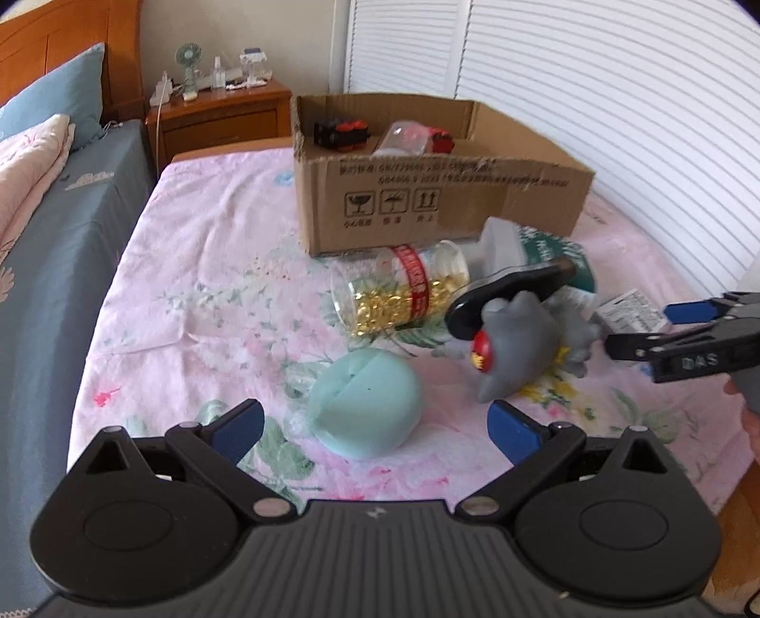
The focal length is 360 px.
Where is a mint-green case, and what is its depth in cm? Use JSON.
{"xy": [368, 404], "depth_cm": 15.3}
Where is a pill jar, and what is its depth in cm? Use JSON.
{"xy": [404, 294], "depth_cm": 18.6}
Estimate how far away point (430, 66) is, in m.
0.789
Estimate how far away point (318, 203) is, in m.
0.219
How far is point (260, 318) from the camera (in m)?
0.210
